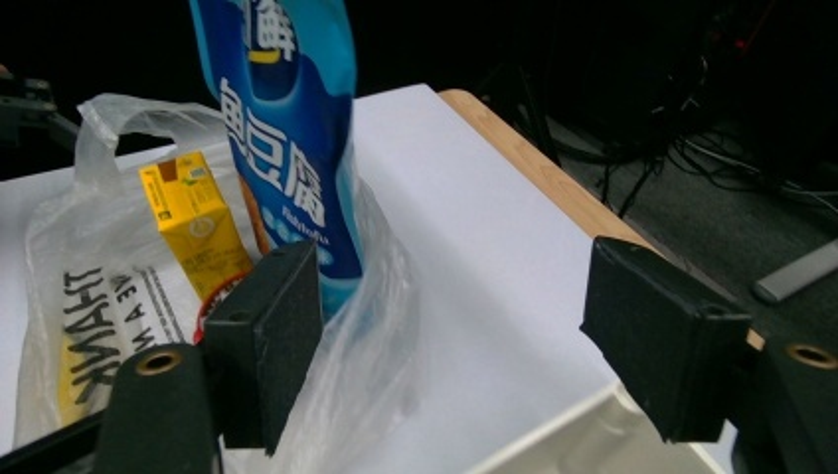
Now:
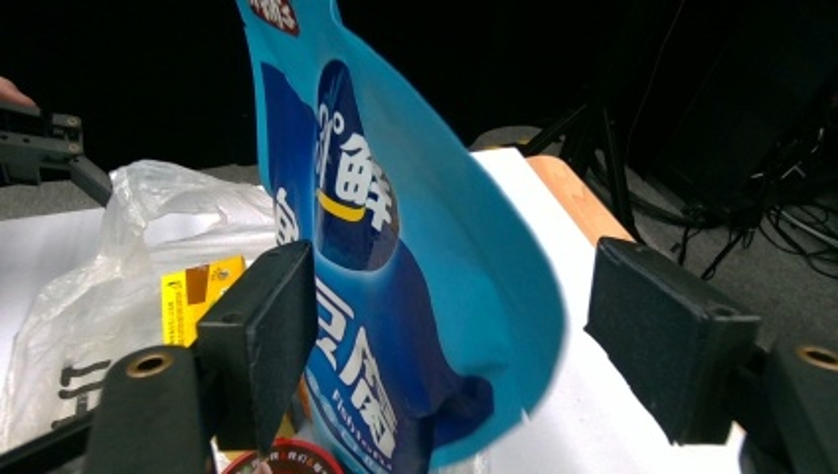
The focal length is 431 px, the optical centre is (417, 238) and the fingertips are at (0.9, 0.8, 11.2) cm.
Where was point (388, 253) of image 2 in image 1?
[297, 70]
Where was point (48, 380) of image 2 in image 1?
[54, 278]
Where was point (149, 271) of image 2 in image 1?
[122, 193]
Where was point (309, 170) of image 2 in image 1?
[243, 52]
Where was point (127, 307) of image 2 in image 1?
[108, 225]
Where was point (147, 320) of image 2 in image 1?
[126, 237]
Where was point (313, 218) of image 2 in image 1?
[251, 83]
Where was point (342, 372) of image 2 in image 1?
[286, 189]
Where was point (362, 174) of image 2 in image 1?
[273, 25]
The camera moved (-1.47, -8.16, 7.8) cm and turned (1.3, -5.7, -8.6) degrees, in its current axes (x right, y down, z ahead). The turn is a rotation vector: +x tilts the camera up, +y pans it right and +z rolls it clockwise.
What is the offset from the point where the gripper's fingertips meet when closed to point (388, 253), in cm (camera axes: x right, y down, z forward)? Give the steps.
In image 1: (297, 70)
Lens distortion: small
With the camera's turn undone = (297, 70) rotated by (-1.3, 5.7, 8.6) degrees = (368, 72)
Disparity in y = 72 - 253 = -181 px
Pixels from centre = 72 - 238 = -166 px
Depth = (focal length * move down - pixels from centre * move ahead) / disparity = (431 * (-8.16) - (-166) * 7.8) / (-181) = (-3516.96 - (-1294.8)) / (-181) = -2222.16 / (-181) = 12.3 cm
Right of the camera = (x - centre x) * depth / focal length = (388 - 417) * 12.3 / 431 = -0.8 cm
Down from the camera = (y - centre y) * depth / focal length = (253 - 238) * 12.3 / 431 = 0.4 cm
Offset = (right, down, depth) - fingertips = (-0.8, 0.4, 12.3) - (0.9, 0.8, 11.2) = (-1.7, -0.4, 1.1) cm
If I closed now, would that point be between the fingertips? maybe
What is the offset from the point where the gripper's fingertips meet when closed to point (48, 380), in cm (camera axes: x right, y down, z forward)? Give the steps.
In image 1: (54, 278)
Lens distortion: small
With the camera's turn undone = (54, 278) rotated by (-1.3, 5.7, 8.6) degrees = (119, 237)
Disparity in y = 237 - 380 = -143 px
Pixels from centre = 237 - 238 = -1 px
Depth = (focal length * move down - pixels from centre * move ahead) / disparity = (431 * (-8.16) - (-1) * 7.8) / (-143) = (-3516.96 - (-7.8)) / (-143) = -3509.16 / (-143) = 24.5 cm
Right of the camera ~ -21.2 cm
Down from the camera ~ 8.2 cm
Offset = (right, down, depth) - fingertips = (-21.2, 8.2, 24.5) - (0.9, 0.8, 11.2) = (-22.1, 7.4, 13.3) cm
If I closed now, would that point be between the fingertips? no
